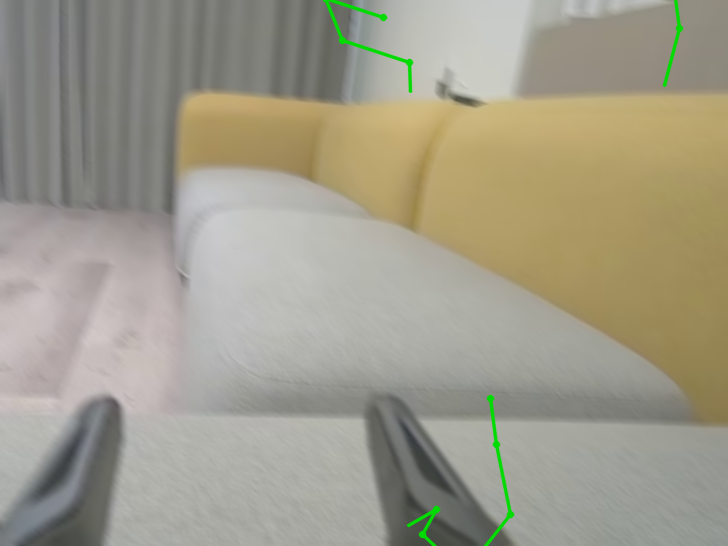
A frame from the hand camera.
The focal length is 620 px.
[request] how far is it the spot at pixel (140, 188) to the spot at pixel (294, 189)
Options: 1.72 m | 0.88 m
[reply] 1.72 m
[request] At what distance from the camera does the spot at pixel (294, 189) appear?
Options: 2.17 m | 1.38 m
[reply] 2.17 m
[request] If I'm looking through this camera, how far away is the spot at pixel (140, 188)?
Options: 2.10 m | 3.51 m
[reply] 3.51 m
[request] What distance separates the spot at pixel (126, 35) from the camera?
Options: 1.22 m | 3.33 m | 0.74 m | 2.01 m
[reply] 3.33 m
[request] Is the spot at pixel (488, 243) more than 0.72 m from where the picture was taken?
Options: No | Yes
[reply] Yes
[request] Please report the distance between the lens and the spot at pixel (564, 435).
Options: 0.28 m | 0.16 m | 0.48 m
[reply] 0.48 m
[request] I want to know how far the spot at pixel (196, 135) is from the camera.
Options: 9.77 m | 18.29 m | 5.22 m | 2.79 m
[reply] 2.79 m
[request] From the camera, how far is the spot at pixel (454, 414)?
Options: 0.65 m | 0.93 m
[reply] 0.65 m
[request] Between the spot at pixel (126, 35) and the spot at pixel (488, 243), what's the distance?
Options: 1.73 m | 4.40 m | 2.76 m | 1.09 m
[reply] 2.76 m
